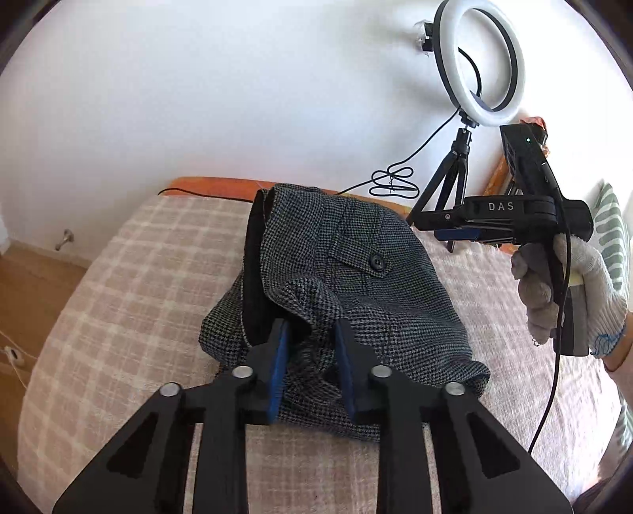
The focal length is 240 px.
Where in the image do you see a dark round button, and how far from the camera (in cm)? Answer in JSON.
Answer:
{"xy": [378, 261], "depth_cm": 22.3}

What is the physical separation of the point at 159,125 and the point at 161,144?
0.128 feet

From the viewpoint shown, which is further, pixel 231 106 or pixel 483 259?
pixel 483 259

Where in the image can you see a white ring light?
(481, 63)

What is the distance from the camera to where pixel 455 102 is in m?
0.26

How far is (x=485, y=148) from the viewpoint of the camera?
36.1 cm

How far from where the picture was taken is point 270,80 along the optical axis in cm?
30.6

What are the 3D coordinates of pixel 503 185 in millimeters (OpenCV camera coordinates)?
(406, -163, 383)

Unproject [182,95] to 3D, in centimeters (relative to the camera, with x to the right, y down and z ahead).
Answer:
(-22.5, -29.1, 30.5)

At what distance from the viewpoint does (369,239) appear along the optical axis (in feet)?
0.76

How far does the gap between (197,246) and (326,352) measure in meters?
0.21

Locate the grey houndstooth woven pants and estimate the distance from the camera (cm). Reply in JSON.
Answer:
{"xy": [348, 277], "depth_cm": 20.2}

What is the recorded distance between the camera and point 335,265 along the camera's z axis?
0.666ft

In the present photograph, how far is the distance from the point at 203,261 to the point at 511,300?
1.515ft

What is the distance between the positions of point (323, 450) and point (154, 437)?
13.2 centimetres

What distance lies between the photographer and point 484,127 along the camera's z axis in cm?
33.0

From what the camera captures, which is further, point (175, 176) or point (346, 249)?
point (175, 176)

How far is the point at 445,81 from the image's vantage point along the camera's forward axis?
235 millimetres

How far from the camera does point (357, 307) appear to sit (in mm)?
145
